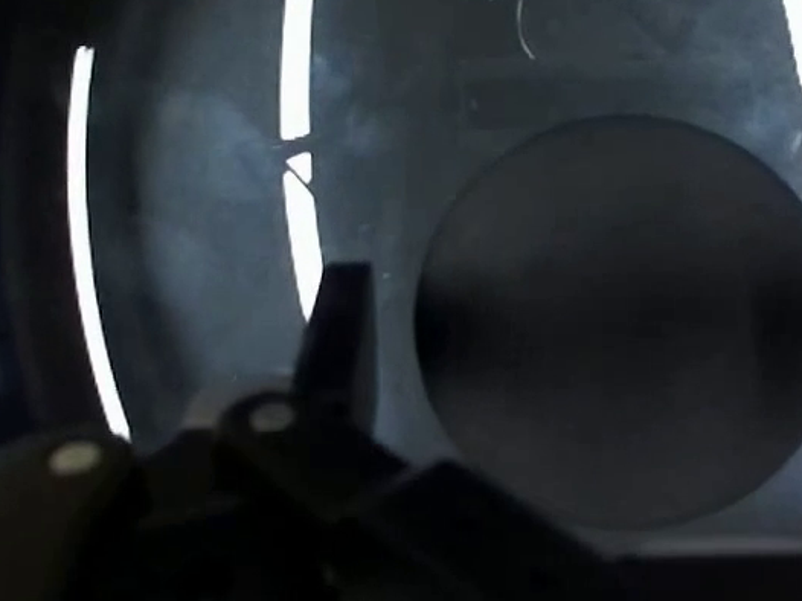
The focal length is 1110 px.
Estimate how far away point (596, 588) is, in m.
0.081
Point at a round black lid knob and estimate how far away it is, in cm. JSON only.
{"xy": [628, 325], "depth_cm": 14.8}
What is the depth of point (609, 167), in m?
0.149
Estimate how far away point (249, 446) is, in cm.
10.7
